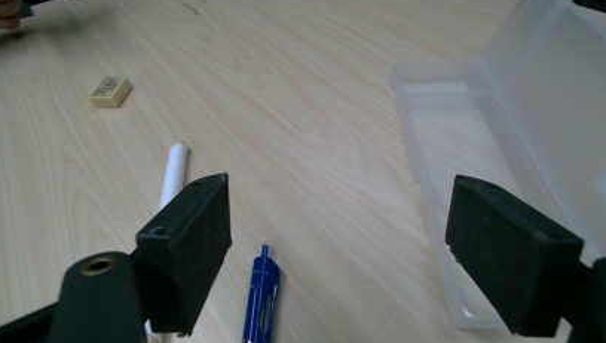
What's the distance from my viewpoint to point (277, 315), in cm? 17.4
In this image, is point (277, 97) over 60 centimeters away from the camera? No.
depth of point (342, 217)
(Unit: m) 0.210
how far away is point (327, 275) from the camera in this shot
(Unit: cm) 18.6
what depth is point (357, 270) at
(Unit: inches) 7.3
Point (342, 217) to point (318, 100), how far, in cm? 12.1
